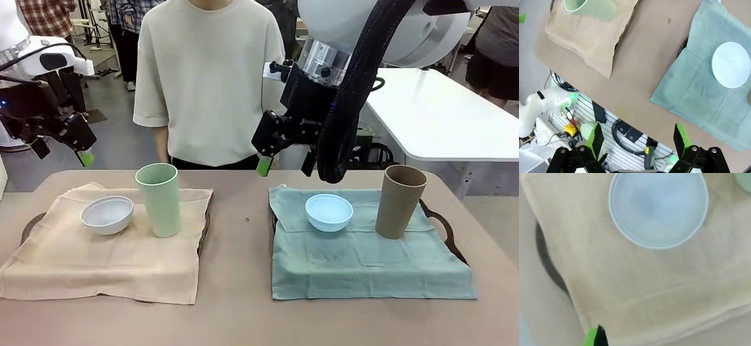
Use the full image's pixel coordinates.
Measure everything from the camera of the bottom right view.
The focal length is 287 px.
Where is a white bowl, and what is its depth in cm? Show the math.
Pixel: (659, 199)
Edge pixels: (608, 199), (707, 199)
Span in pixels = 707 − 608 = 99 px
Physical span ≈ 12.0 cm
Depth = focal length × physical span / span in pixels = 287 × 12.0 / 99 = 34.8 cm
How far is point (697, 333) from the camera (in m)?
0.401
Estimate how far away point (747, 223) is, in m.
0.381
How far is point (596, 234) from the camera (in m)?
0.368
